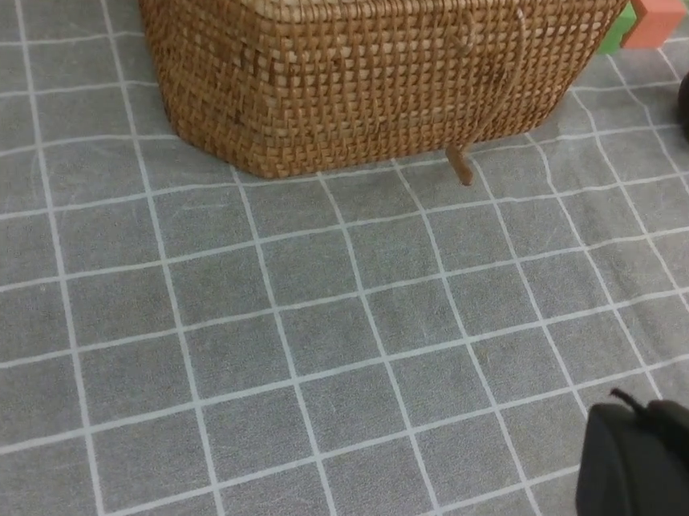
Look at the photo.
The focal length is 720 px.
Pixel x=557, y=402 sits 38.5cm from the camera.
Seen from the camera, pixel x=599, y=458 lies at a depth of 10.4cm.
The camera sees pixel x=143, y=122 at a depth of 42.4cm.
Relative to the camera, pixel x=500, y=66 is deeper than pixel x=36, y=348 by 5.6cm.
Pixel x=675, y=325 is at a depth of 43.0cm.
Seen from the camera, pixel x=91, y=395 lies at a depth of 33.6cm.
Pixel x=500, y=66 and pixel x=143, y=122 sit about 20.5cm from each other.
